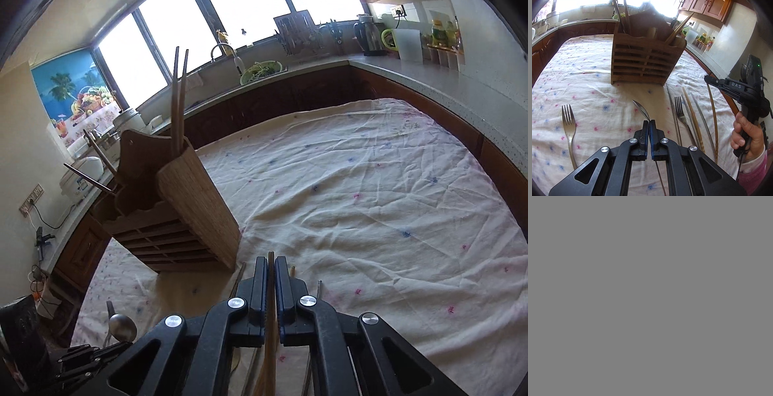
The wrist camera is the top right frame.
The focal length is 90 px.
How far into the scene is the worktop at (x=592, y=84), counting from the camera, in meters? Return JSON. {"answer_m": 0.181}
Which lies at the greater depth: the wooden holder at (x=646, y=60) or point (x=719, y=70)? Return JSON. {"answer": "point (x=719, y=70)"}
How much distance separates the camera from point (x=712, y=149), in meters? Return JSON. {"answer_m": 0.166}
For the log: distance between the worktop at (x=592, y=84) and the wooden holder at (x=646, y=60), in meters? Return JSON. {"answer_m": 0.130}
